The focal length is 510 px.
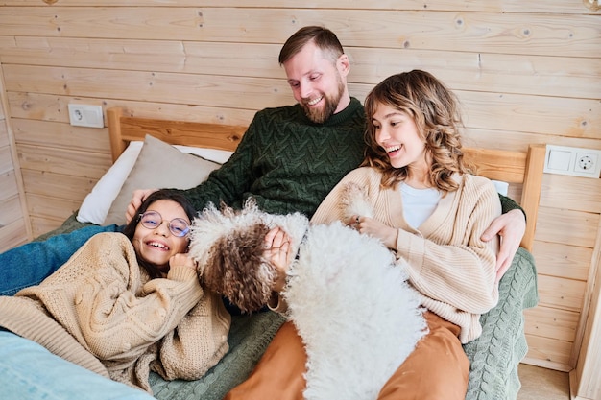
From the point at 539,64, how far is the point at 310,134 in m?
0.81

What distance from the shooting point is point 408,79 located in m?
1.52

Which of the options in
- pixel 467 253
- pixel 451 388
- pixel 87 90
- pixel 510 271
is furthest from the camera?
pixel 87 90

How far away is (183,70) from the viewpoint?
2252 mm

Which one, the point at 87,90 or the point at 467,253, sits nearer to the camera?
the point at 467,253

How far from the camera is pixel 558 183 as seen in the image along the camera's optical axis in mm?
1853

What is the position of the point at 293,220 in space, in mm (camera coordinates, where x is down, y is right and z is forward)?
(50, -18, 1282)

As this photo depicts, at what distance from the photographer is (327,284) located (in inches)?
46.9

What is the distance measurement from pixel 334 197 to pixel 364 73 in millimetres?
592

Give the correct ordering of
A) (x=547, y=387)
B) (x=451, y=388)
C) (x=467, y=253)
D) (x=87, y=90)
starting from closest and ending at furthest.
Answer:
1. (x=451, y=388)
2. (x=467, y=253)
3. (x=547, y=387)
4. (x=87, y=90)

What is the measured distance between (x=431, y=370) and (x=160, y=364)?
26.4 inches

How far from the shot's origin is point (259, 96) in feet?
7.10

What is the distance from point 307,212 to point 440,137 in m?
0.50

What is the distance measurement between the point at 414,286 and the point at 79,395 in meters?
0.83

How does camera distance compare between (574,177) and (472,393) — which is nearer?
(472,393)

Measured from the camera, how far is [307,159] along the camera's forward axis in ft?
5.81

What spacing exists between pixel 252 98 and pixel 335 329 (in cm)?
128

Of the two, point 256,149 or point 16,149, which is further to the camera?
point 16,149

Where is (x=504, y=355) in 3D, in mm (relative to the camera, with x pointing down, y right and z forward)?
(395, 518, 1306)

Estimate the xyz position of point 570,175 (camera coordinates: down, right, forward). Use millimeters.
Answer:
(-88, 956, 1819)

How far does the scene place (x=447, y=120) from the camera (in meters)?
1.52

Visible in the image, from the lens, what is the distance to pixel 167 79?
90.4 inches

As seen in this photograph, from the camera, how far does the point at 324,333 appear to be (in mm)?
1175
